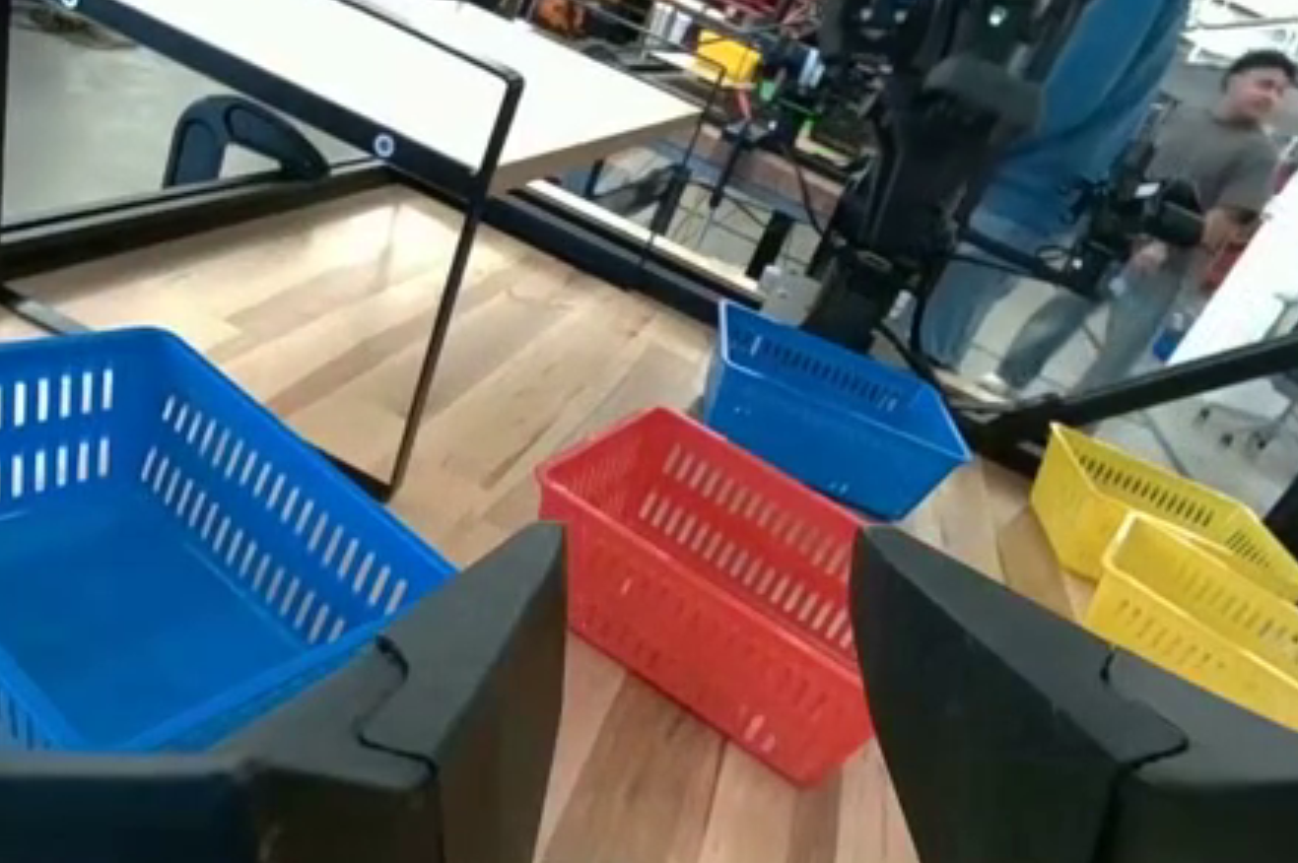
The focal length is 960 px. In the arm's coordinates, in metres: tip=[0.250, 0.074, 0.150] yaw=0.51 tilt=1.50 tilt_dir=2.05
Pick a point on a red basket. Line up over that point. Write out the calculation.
Red basket: at (708, 545)
Going straight down, the gripper lands: below the image
Error right in the image ≈ 0.082 m
Error up in the image ≈ 0.278 m
Image right, in the arm's axes = (cos(yaw), sin(yaw)) = (cos(0.51), sin(0.51)) = (0.873, 0.488)
Image up, in the arm's axes = (-sin(yaw), cos(yaw)) = (-0.488, 0.873)
Move = error right · image right + error up · image up = 0.082 · (0.873, 0.488) + 0.278 · (-0.488, 0.873) = (-0.064, 0.283) m
New position = tip + move = (0.250, 0.074) + (-0.064, 0.283) = (0.186, 0.357) m
Length of the move = √((-0.064)² + 0.283²) = 0.290 m
Lined up to begin with (within 0.02 m)? 0.290 ≥ 0.02, so no
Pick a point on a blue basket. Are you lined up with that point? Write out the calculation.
Blue basket: at (116, 563)
Going straight down, the gripper lands: below the image
Error right in the image ≈ -0.127 m
Error up in the image ≈ 0.165 m
Image right, in the arm's axes = (cos(yaw), sin(yaw)) = (cos(0.51), sin(0.51)) = (0.873, 0.488)
Image up, in the arm's axes = (-sin(yaw), cos(yaw)) = (-0.488, 0.873)
Move = error right · image right + error up · image up = -0.127 · (0.873, 0.488) + 0.165 · (-0.488, 0.873) = (-0.191, 0.082) m
New position = tip + move = (0.250, 0.074) + (-0.191, 0.082) = (0.059, 0.156) m
Length of the move = √((-0.191)² + 0.082²) = 0.208 m
Lined up (within 0.02 m)? 0.208 ≥ 0.02, so no
